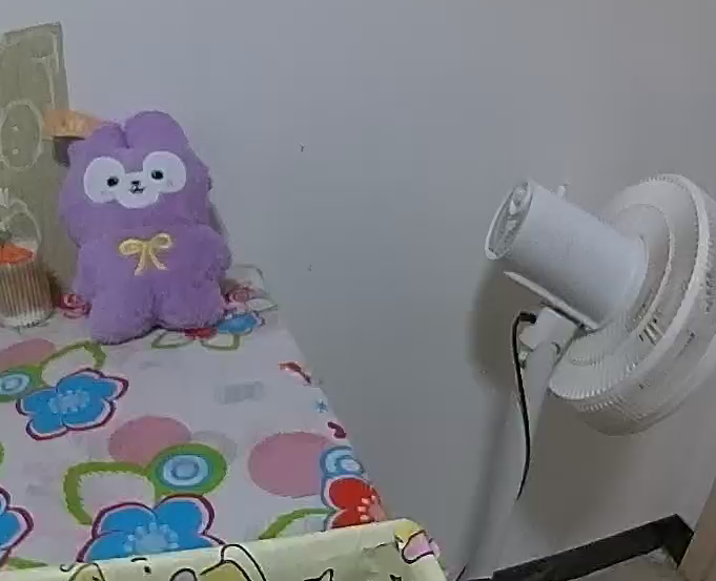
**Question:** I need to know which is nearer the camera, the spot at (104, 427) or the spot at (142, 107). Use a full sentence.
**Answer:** In the depth comparison of the spot at (104, 427) and the spot at (142, 107), the closer one is the spot at (104, 427).

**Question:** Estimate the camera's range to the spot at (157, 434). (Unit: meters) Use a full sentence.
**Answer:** From the lens, the spot at (157, 434) is about 0.398 m away.

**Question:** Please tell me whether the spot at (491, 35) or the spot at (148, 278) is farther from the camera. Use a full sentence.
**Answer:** Out of the spot at (491, 35) and the spot at (148, 278), the one further from the camera is the spot at (491, 35).

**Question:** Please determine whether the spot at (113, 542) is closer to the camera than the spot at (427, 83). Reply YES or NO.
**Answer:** YES

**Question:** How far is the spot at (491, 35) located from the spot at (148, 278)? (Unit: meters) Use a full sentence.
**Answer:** From the spot at (491, 35) to the spot at (148, 278) it is 0.471 m.

